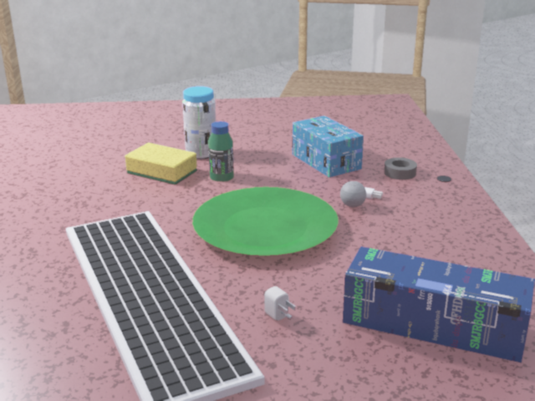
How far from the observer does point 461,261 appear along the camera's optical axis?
3.314 ft

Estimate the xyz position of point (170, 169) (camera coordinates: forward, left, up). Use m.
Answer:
(1.231, 0.167, 0.054)

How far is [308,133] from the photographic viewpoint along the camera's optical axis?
1292 mm

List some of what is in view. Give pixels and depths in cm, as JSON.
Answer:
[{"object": "box", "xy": [328, 145], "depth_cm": 124.4}, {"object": "plug", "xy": [277, 303], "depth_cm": 87.2}]

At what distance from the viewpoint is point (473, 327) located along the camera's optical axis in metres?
0.813

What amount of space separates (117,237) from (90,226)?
58mm

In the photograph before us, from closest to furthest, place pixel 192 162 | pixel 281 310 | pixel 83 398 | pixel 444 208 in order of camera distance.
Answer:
pixel 83 398 < pixel 281 310 < pixel 444 208 < pixel 192 162

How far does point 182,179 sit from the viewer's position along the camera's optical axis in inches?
49.48

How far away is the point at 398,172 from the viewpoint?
4.105ft

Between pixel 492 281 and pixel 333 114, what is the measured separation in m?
0.793

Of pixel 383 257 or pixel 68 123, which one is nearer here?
pixel 383 257

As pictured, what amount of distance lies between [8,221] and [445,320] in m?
0.691

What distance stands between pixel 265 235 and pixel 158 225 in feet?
0.538

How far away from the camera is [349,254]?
1.028 metres

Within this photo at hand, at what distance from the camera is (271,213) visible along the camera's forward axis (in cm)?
113.6

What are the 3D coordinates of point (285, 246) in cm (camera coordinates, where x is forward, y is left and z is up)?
(102.9, -2.6, -6.7)

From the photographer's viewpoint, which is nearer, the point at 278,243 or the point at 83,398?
the point at 83,398

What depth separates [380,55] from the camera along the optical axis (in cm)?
262.3
